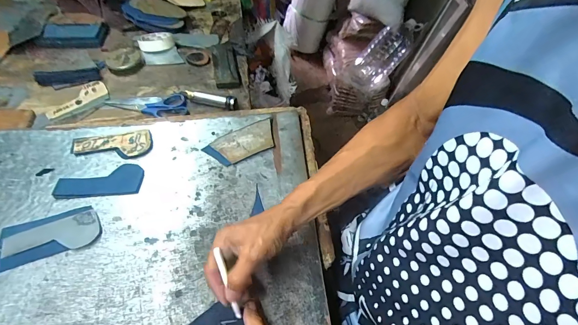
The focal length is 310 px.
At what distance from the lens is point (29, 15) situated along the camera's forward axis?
0.91m

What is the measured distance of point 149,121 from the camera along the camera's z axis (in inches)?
23.54

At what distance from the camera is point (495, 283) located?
213 millimetres

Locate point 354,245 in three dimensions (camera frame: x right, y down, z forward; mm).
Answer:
(81, 102, 383)

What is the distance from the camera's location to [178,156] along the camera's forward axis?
55.5 cm

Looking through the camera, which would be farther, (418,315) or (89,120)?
(89,120)

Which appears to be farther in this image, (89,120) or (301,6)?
(301,6)

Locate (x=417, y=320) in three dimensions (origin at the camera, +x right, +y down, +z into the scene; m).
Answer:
(0.112, 0.138, 0.272)

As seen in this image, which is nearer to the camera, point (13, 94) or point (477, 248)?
point (477, 248)

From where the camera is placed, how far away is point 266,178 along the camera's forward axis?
1.731 ft

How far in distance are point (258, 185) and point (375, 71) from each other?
1400mm

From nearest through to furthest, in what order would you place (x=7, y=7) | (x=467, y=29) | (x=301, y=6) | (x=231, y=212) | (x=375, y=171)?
(x=375, y=171) < (x=231, y=212) < (x=7, y=7) < (x=467, y=29) < (x=301, y=6)

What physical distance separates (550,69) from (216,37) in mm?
818

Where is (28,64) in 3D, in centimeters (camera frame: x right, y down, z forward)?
(-60.0, -22.6, 72.0)

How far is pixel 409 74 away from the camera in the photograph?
173.0cm

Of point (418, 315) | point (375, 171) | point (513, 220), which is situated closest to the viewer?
point (513, 220)

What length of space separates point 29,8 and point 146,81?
0.53 metres

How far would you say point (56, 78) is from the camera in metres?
0.67

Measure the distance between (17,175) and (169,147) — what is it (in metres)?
0.25

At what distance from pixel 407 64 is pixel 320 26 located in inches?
26.98

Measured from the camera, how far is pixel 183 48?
790 mm

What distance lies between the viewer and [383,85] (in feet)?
5.71

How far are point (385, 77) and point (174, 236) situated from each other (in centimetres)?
154.1
